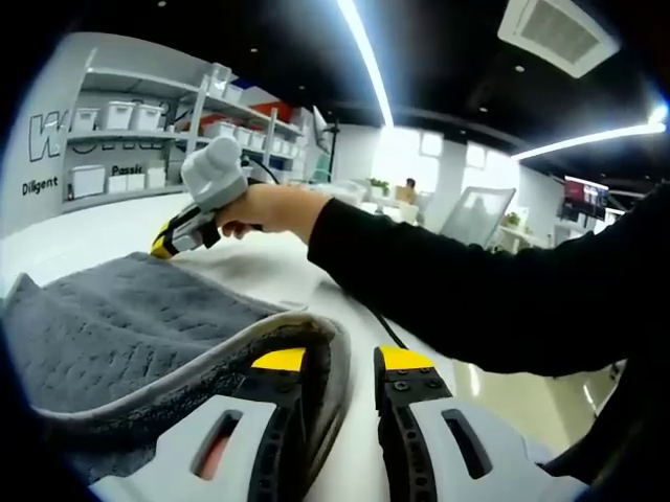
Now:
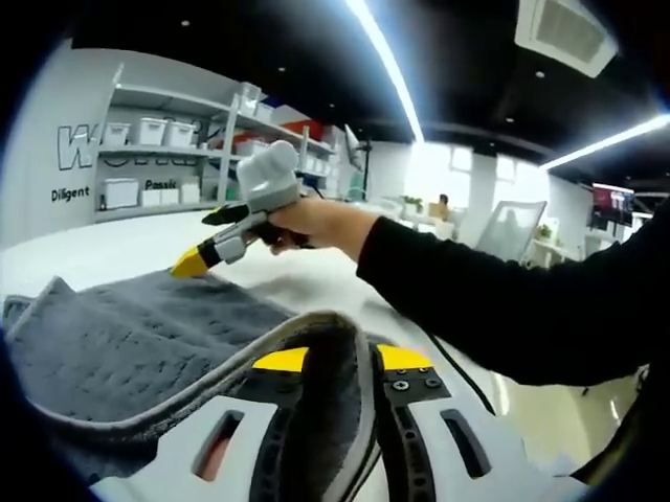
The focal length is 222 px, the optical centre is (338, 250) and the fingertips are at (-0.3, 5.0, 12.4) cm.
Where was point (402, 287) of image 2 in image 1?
[356, 272]
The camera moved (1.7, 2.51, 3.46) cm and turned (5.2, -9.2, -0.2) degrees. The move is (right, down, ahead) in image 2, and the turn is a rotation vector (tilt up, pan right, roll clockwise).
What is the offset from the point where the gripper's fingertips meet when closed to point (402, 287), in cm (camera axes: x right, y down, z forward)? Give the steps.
Match in image 1: (356, 272)
Lens distortion: small
Corrected for the turn = (356, 272) rotated by (-5.2, 9.2, 0.2) degrees = (393, 294)
Parallax in x = 393 - 402 = -9 px, too small to triangulate
Depth ≈ 21.3 cm
Right of the camera ≈ 6.4 cm
Down from the camera ≈ 3.6 cm
From the fingertips = (right, down, depth) - fingertips = (6.4, 3.6, 21.3) - (-0.3, 5.0, 12.4) = (6.7, -1.4, 8.9) cm
Would closing now pinch that exact spot? no
